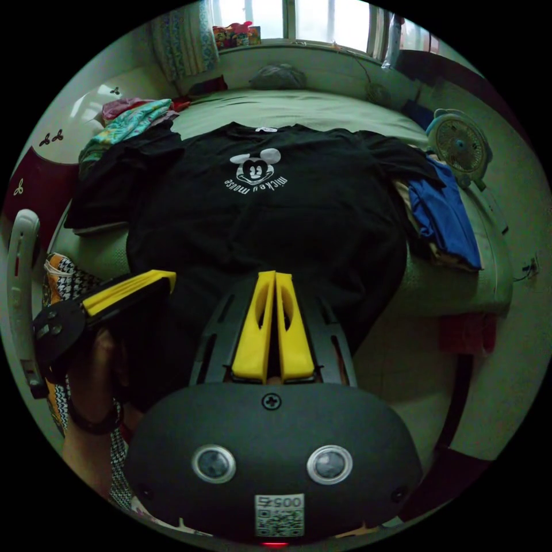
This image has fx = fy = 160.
Depth estimate for point column 402, row 215, please. Answer in a sentence.
Answer:
It's roughly 23.0 centimetres from the lens.
Point column 192, row 252 or point column 350, row 300, which one's closer? Answer in a sentence.
Answer:
I'd say point column 350, row 300.
How far away from the viewer does point column 250, row 242 sit? Tell me briefly.
Answer:
Roughly 23.4 centimetres from the viewpoint.
Distance of point column 375, row 282 from the lens? Tell me briefly.
Answer:
Depth: 21.4 centimetres.
Distance from point column 278, row 234 to point column 250, row 242? Tell me briefly.
Answer:
Close to 4.4 centimetres.
Looking at this photo, what's the depth of point column 278, row 234? Answer in a sentence.
Answer:
It's 23.3 centimetres away.
I'd like the distance from the camera to point column 296, row 263. Tell me briefly.
Answer:
22.1 centimetres, roughly.
Measure how far point column 402, row 215 and point column 192, row 252 are from each other. Tell me briefly.
Answer:
Looks like 37.7 centimetres.
